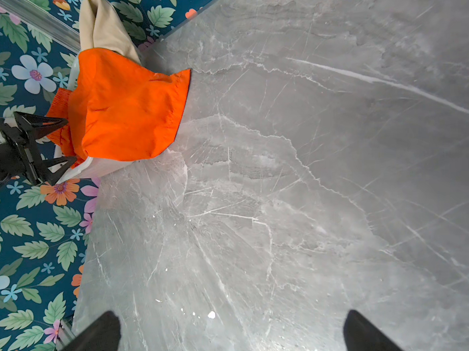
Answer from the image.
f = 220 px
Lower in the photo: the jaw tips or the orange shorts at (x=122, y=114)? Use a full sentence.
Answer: The jaw tips are lower in the photo.
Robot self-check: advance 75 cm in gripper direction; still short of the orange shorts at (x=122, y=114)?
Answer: No.
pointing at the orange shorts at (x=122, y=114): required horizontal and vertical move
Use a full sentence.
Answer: In its own frame, the gripper should go toward the orange shorts at (x=122, y=114) by 19.1 cm to the left and 2.4 cm up.
